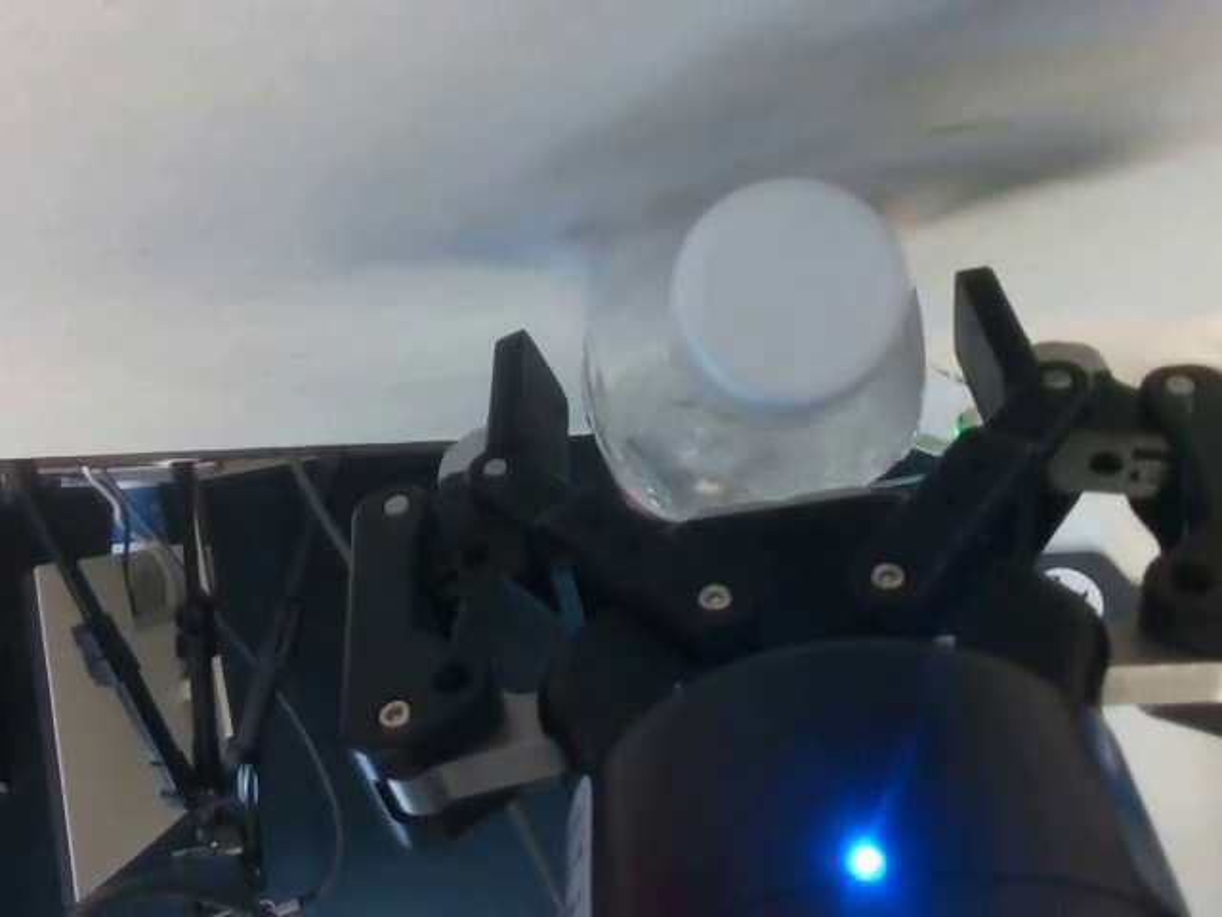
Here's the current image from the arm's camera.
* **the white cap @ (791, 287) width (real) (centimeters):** 3.3
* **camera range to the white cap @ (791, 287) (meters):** 0.170
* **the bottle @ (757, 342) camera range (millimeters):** 170
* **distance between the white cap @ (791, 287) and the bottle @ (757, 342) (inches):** 0.4
